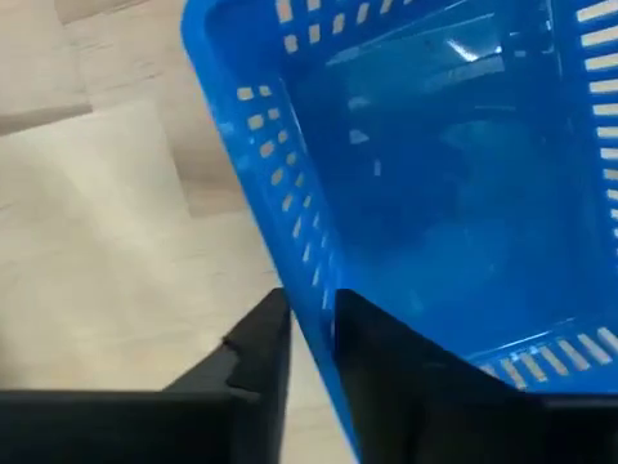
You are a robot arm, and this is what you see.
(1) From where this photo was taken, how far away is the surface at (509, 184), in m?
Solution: ~0.153 meters.
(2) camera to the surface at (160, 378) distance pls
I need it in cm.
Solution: ~18.1 centimeters.
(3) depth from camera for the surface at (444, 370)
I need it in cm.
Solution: ~6.5 centimeters.
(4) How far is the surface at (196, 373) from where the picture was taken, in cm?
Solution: ~6.2 centimeters.
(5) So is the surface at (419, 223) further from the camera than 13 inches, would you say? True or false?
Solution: False.
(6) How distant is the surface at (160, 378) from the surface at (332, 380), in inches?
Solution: ~4.5 inches.
